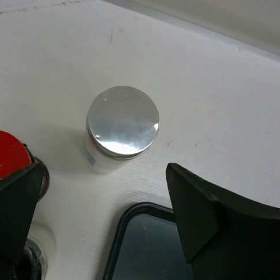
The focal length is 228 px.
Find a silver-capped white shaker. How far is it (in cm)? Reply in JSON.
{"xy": [122, 125], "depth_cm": 17.5}
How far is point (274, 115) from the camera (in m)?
0.376
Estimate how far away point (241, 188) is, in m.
0.339
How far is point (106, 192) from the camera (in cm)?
31.0
